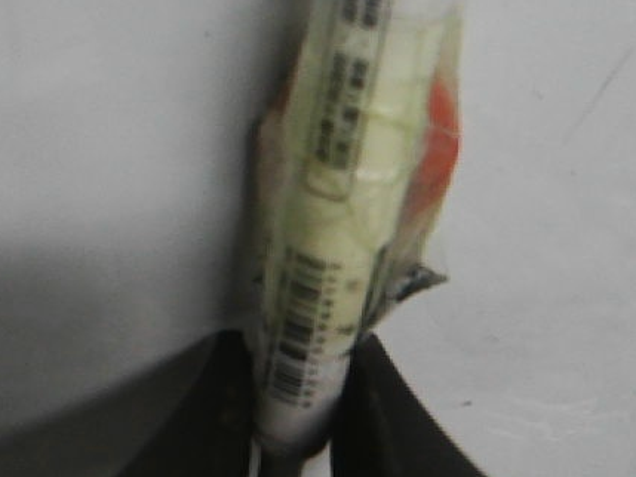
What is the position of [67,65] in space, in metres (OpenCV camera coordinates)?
(-0.035, -0.024, 0.101)

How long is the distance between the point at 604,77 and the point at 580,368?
5.7cm

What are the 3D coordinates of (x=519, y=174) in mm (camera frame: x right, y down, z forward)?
(33, -11, 120)

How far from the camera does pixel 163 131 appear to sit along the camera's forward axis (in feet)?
0.352

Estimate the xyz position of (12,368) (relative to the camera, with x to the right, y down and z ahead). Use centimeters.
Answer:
(-5.0, 2.1, 12.2)

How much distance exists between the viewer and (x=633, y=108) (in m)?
0.117

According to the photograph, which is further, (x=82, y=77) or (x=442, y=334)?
(x=442, y=334)

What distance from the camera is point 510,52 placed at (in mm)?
110

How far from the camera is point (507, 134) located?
11.6cm

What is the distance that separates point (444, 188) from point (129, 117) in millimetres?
47

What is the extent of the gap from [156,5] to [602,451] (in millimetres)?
122

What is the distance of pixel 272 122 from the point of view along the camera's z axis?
0.097 meters

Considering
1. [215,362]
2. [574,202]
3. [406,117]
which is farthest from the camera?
[574,202]

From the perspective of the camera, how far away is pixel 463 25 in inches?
4.19

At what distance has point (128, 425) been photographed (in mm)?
131

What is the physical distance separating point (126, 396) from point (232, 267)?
0.030 m

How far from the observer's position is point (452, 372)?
5.40 inches

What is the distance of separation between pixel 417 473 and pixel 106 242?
0.061 m

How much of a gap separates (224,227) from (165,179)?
0.012m

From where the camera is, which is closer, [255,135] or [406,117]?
[406,117]

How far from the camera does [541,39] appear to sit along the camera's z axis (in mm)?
109

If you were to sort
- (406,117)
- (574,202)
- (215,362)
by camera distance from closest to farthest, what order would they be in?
(406,117)
(215,362)
(574,202)
